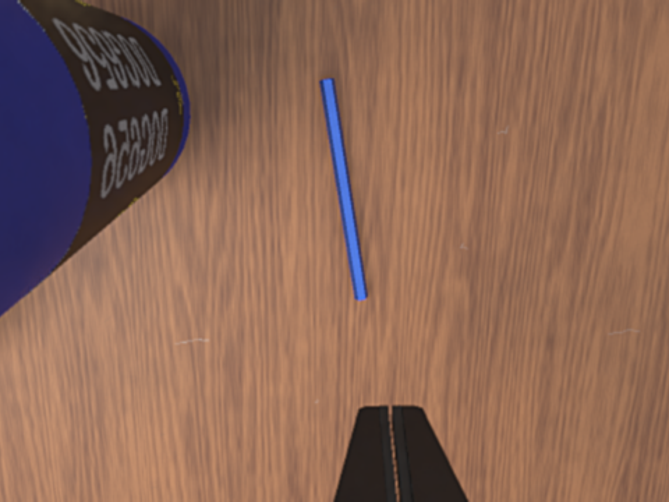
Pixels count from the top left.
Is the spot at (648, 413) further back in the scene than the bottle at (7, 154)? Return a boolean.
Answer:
True
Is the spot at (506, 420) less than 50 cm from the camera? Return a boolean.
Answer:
True
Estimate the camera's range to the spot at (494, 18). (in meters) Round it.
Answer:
~0.21 m
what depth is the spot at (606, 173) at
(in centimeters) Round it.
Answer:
~23 cm
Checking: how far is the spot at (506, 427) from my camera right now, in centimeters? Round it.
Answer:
~26 cm
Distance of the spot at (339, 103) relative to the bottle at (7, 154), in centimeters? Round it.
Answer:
~15 cm
